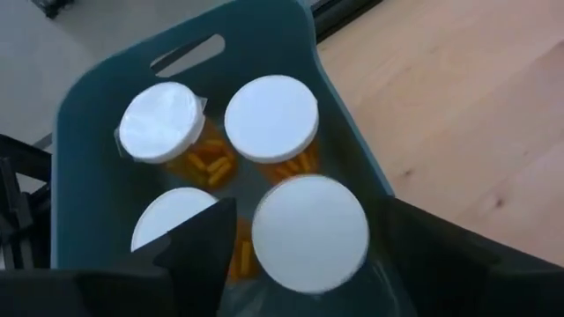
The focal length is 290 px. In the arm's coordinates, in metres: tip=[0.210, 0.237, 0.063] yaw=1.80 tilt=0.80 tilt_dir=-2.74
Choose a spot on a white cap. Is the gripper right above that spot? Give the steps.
White cap: at (270, 113)
Going straight down, the gripper lands at: (310, 211)
Gap right in the picture ≈ -0.017 m
Gap up in the picture ≈ 0.046 m
Picture right, in the arm's axes = (cos(yaw), sin(yaw)) = (cos(1.80), sin(1.80)) = (-0.227, 0.974)
Picture up, in the arm's axes = (-sin(yaw), cos(yaw)) = (-0.974, -0.227)
Move = gap right × picture right + gap up × picture up = -0.017 × (-0.227, 0.974) + 0.046 × (-0.974, -0.227) = (-0.041, -0.027) m
Target = tip + move = (0.210, 0.237) + (-0.041, -0.027) = (0.169, 0.210) m
Distance to move = √((-0.041)² + (-0.027)²) = 0.049 m
Lined up (within 0.02 m)? 0.049 ≥ 0.02, so no
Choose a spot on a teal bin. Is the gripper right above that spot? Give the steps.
Teal bin: at (107, 186)
Going straight down, the gripper lands at: (310, 211)
Gap right in the picture ≈ -0.112 m
Gap up in the picture ≈ 0.024 m
Picture right, in the arm's axes = (cos(yaw), sin(yaw)) = (cos(1.80), sin(1.80)) = (-0.227, 0.974)
Picture up, in the arm's axes = (-sin(yaw), cos(yaw)) = (-0.974, -0.227)
Move = gap right × picture right + gap up × picture up = -0.112 × (-0.227, 0.974) + 0.024 × (-0.974, -0.227) = (0.002, -0.115) m
Target = tip + move = (0.210, 0.237) + (0.002, -0.115) = (0.212, 0.122) m
Distance to move = √(0.002² + (-0.115)²) = 0.115 m
Lined up (within 0.02 m)? 0.115 ≥ 0.02, so no
